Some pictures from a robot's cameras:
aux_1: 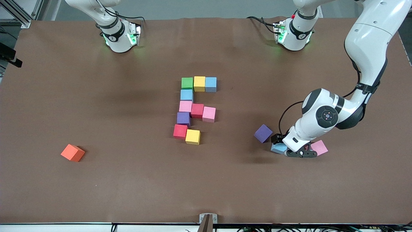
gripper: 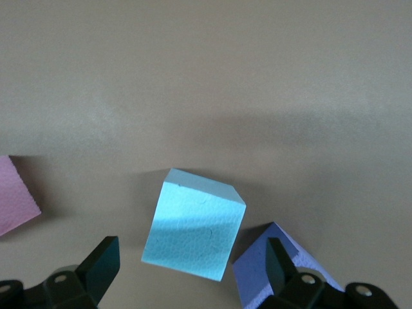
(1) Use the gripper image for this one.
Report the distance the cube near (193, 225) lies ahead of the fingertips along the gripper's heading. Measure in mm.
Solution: 10 millimetres
